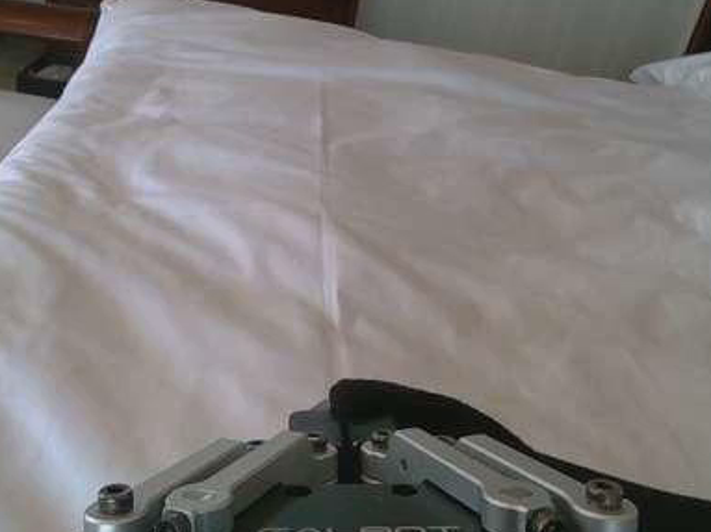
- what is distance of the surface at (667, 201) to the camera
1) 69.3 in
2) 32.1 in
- 2
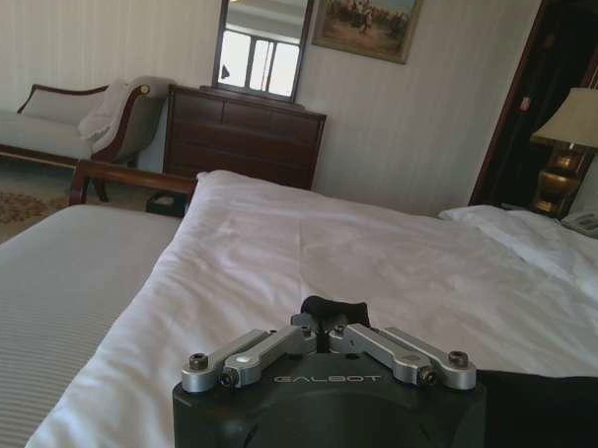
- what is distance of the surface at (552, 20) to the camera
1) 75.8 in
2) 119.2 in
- 2
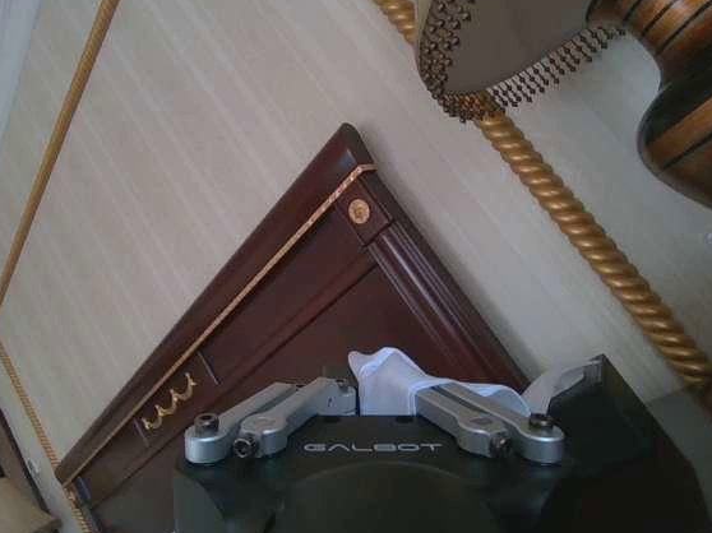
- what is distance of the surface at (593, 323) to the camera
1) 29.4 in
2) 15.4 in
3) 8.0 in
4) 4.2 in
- 1
